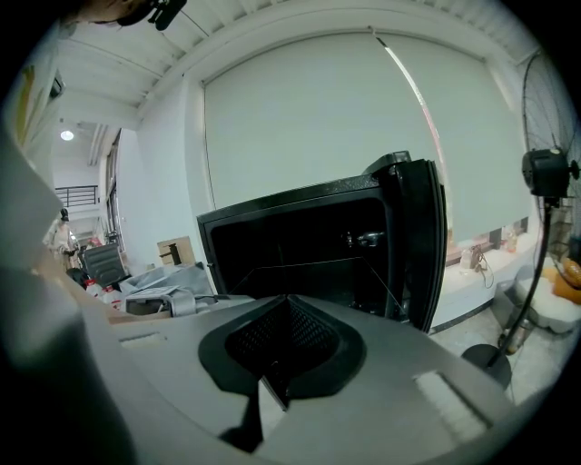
Measured in 3D, the distance from the point at (337,114) to the point at (178,199) is 121.5 cm.
In this image, the depth of the point at (320,171) is roughly 73.3 cm.
Taking depth into account, the point at (168,186) and the point at (364,141) are 142.3 cm apart.
By my estimate, the point at (168,186) is 86.1 cm from the camera.
The distance between the lens and the point at (290,202) is 20.1 cm.
The segment joining the point at (254,216) and the point at (320,171) has a length of 64.4 cm.
Along the camera's viewing axis, the point at (337,114) is 63.5 cm out.
Measured from the camera, the point at (178,199) is 84.9 cm away.
